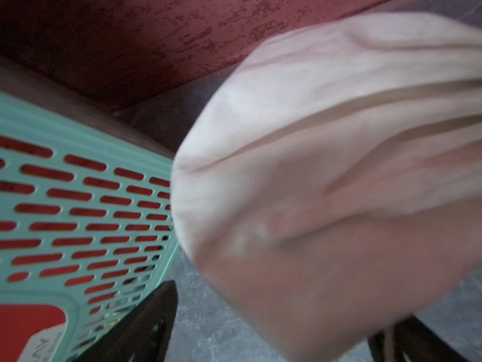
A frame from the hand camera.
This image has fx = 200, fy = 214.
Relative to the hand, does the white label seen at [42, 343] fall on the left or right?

Left

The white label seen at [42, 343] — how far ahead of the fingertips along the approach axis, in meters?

0.044 meters

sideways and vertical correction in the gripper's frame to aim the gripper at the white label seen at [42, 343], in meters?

Left 0.217 meters / down 0.135 meters

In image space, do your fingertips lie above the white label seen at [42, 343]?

Yes

